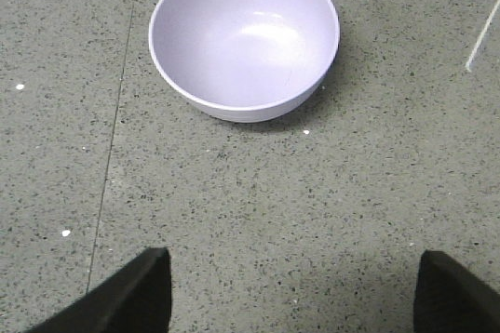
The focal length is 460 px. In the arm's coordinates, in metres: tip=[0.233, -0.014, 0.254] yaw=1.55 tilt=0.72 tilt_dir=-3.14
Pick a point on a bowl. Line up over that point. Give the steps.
Bowl: pixel (245, 31)
Going straight down, the gripper lands at: (297, 313)
Offset right in the image ≈ -0.044 m
Offset up in the image ≈ 0.218 m
Image right, in the arm's axes = (cos(yaw), sin(yaw)) = (cos(1.55), sin(1.55)) = (0.021, 1.000)
Image up, in the arm's axes = (-sin(yaw), cos(yaw)) = (-1.000, 0.021)
Move = offset right × image right + offset up × image up = -0.044 × (0.021, 1.000) + 0.218 × (-1.000, 0.021) = (-0.219, -0.039) m
Target = tip + move = (0.233, -0.014) + (-0.219, -0.039) = (0.014, -0.053) m
Distance to move = √((-0.219)² + (-0.039)²) = 0.222 m
Lined up before the move (within 0.02 m)? 0.222 ≥ 0.02, so no
